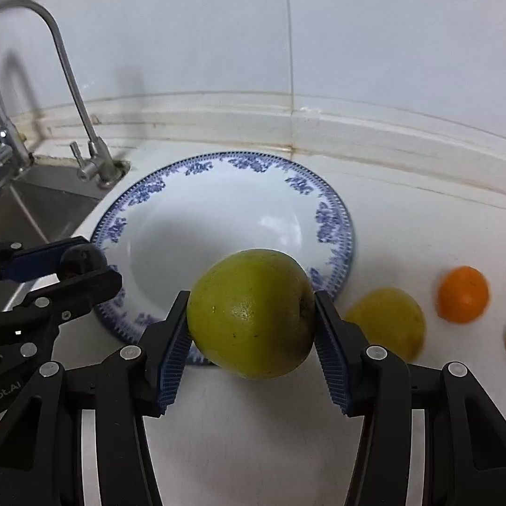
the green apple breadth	1.8 in
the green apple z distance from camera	3.4 in
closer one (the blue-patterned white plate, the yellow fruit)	the yellow fruit
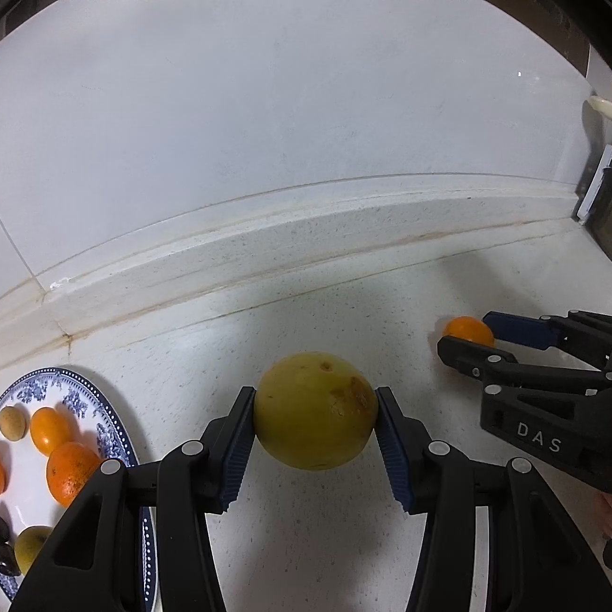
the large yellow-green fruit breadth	1.7 in
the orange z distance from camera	6.2 in
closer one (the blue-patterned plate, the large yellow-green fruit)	the large yellow-green fruit
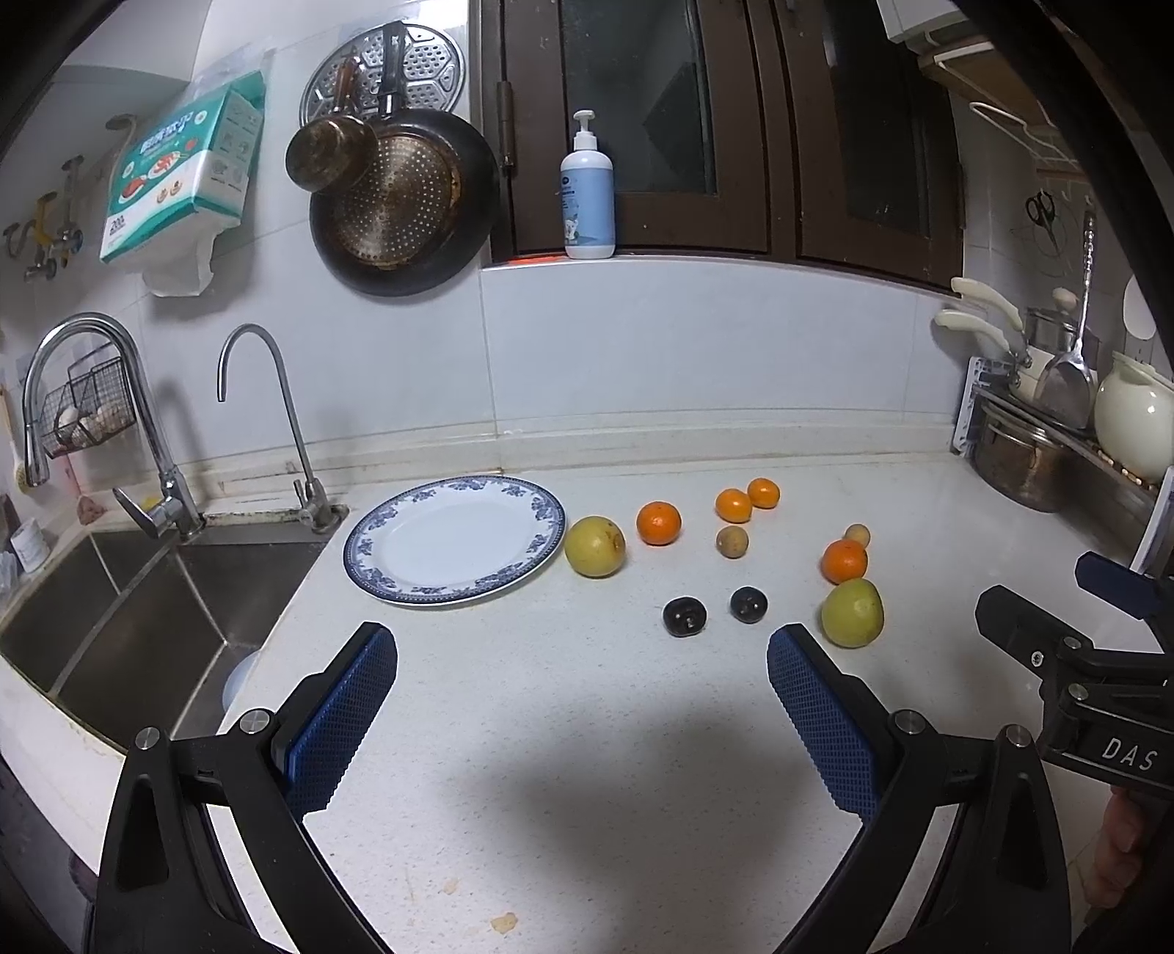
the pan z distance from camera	14.4 in
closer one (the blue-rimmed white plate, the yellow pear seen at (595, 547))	the yellow pear
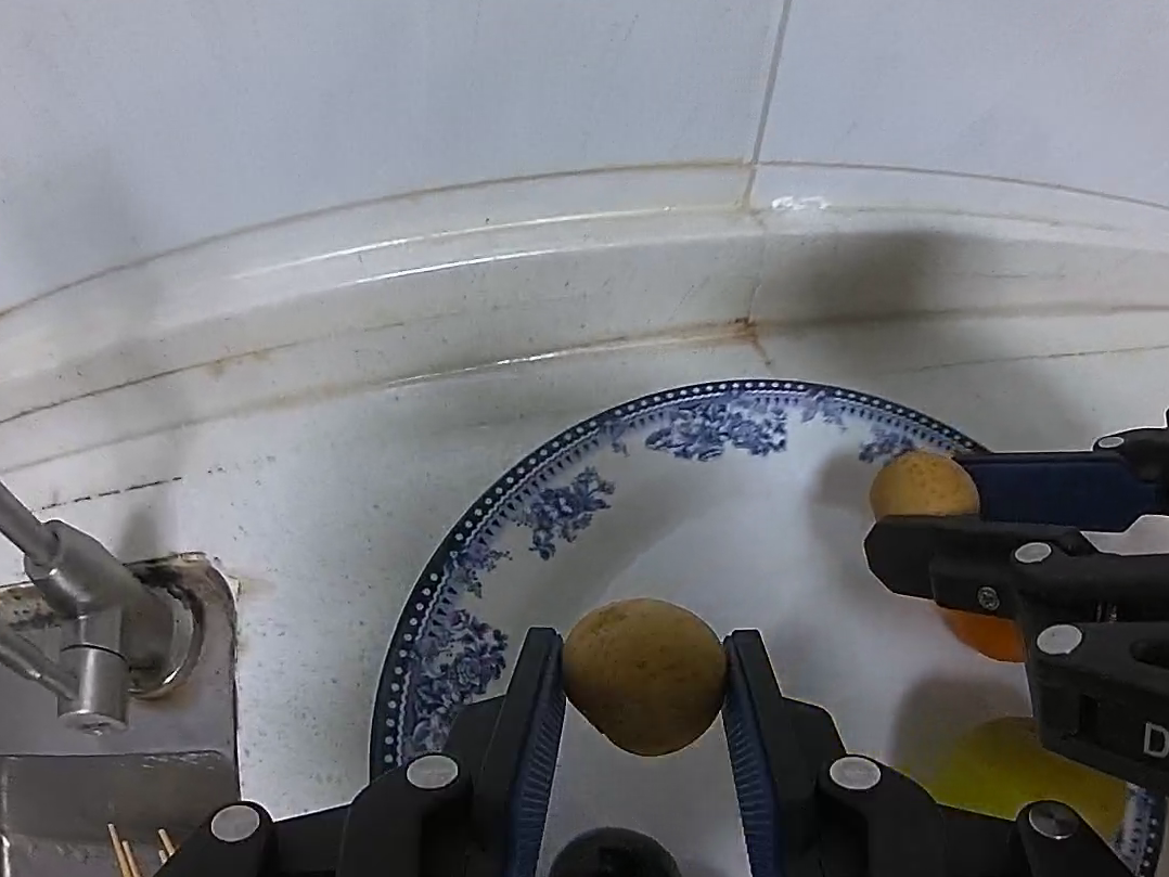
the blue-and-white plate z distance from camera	6.9 in
